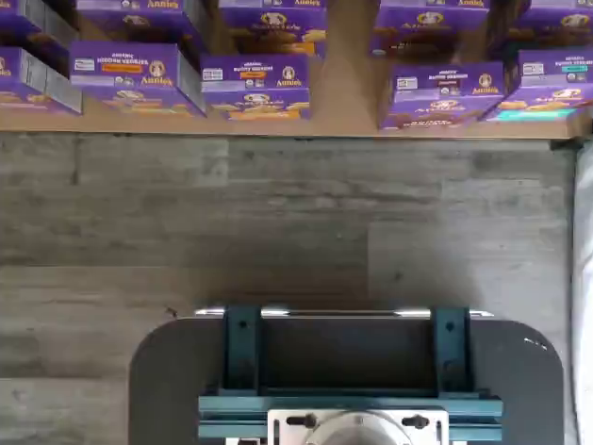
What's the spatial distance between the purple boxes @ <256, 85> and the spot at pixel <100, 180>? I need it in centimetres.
42.4cm
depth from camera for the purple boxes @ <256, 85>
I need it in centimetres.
73.0cm
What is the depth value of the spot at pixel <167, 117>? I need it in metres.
0.939m
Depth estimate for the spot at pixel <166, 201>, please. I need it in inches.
39.8in
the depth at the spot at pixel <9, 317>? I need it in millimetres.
1024mm
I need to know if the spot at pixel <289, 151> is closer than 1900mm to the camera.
yes
